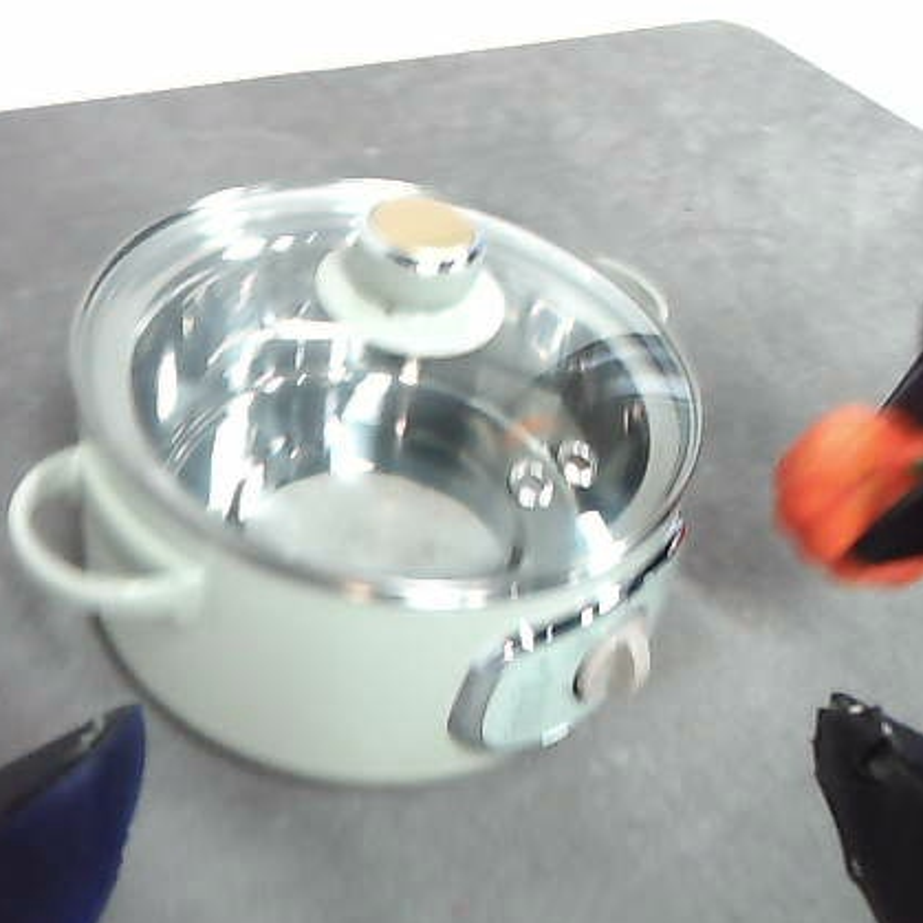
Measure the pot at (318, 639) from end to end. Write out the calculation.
Physical span: about 22.4 cm
Opposite edges: (73, 382), (663, 589)
Span in pixels = sqrt((663 - 73)^2 + (589 - 382)^2) = 625 px
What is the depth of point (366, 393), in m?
0.499
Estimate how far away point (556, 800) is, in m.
0.429
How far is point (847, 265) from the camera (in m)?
0.790
